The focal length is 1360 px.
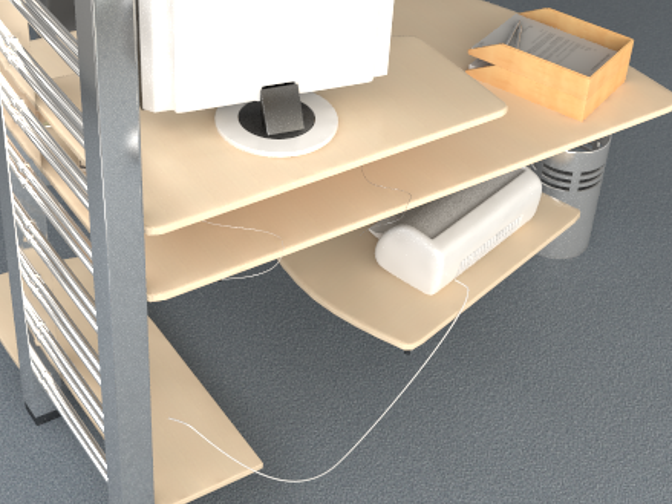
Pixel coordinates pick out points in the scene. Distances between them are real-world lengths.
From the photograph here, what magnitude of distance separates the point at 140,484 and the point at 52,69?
970mm

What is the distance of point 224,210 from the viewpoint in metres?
2.49

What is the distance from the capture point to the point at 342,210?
275 cm

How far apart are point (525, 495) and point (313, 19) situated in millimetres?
1254

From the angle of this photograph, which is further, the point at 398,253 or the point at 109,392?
the point at 398,253

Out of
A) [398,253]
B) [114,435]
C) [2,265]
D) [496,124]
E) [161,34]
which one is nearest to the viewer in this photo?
[161,34]

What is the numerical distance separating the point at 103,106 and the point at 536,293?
1.81 metres

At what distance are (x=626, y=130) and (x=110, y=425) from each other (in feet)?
7.46

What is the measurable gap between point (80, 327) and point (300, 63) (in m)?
1.03

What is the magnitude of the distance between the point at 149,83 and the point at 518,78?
3.08 feet

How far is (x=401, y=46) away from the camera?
9.71 feet

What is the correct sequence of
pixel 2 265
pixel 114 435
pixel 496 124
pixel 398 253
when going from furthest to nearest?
pixel 2 265
pixel 398 253
pixel 496 124
pixel 114 435

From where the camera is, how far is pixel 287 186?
8.35 feet

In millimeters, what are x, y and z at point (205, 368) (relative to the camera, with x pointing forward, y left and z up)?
(3419, 326, -291)

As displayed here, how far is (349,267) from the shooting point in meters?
3.32

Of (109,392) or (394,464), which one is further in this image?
(394,464)

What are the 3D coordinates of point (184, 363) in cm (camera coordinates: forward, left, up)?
(323, 36, -26)

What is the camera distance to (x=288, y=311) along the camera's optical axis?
3599mm

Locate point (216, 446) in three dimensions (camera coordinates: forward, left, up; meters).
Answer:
(2.88, 0.25, -0.41)

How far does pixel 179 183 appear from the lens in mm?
2529

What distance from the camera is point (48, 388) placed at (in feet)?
10.4

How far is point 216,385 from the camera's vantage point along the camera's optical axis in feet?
11.1

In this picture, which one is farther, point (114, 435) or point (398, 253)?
point (398, 253)
